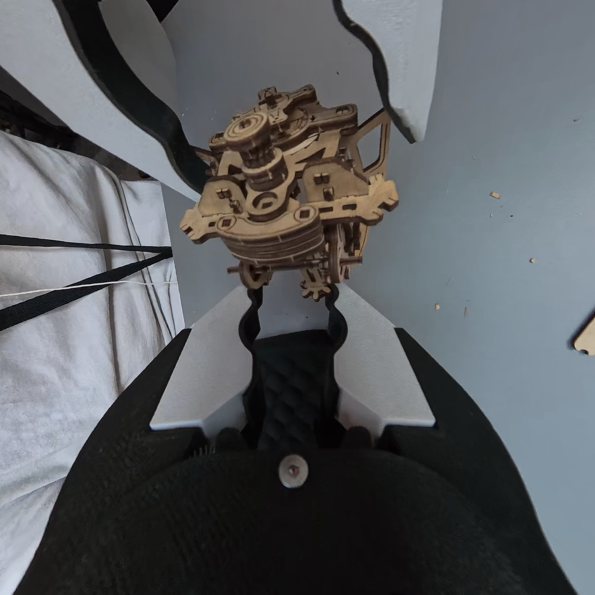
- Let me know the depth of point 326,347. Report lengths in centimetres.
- Depth: 16.4 cm.
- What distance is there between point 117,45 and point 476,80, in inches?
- That's roughly 6.6 in.
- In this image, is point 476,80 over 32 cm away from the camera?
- Nope.
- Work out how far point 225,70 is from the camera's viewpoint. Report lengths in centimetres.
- I'd say 22.8 cm.
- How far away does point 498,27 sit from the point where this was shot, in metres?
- Approximately 0.130 m.
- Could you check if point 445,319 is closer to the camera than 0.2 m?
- Yep.
